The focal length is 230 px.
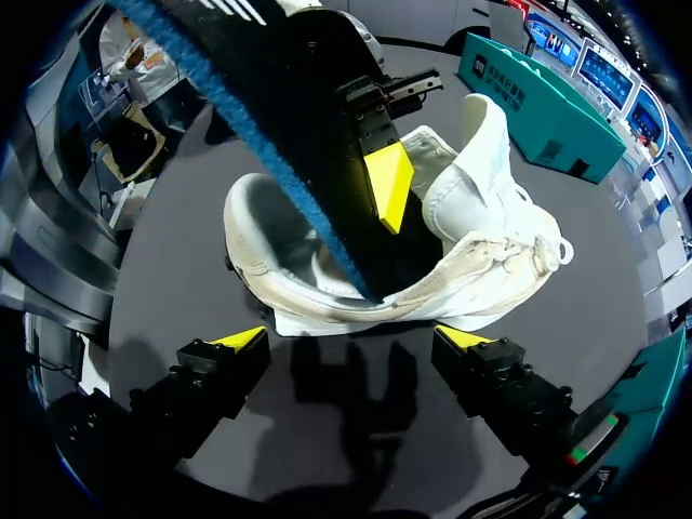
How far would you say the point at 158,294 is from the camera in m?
0.185

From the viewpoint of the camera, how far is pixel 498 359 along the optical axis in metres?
0.061

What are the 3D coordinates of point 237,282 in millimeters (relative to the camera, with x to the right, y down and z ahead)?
(-106, 32, 194)

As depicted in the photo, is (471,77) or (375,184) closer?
(375,184)

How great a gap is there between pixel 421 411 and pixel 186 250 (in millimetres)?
281

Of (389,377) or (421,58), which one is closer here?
(389,377)

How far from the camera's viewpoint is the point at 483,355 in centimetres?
6.6

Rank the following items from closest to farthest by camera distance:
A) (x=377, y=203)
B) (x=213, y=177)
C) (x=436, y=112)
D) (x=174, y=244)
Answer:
1. (x=377, y=203)
2. (x=174, y=244)
3. (x=213, y=177)
4. (x=436, y=112)

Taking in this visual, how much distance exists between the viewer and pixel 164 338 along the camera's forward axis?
6.46 inches

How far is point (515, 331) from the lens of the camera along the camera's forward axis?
0.170 meters

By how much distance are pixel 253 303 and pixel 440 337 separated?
0.512 feet

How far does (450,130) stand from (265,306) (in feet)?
1.133

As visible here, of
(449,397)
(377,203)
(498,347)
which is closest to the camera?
(498,347)

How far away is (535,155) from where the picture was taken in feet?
0.849

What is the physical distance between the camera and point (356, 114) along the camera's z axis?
12.8 centimetres

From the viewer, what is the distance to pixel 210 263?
20.2 centimetres

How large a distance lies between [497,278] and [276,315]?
15.7 centimetres

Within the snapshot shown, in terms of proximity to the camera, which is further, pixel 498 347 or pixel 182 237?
pixel 182 237

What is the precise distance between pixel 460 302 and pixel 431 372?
75 mm

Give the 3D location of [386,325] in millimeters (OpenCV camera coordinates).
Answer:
(29, 63, 179)

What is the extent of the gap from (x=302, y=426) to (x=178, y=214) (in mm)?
275

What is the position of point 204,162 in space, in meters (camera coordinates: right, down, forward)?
(-0.215, -0.127, 0.271)

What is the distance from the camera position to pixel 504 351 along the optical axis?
6.4cm
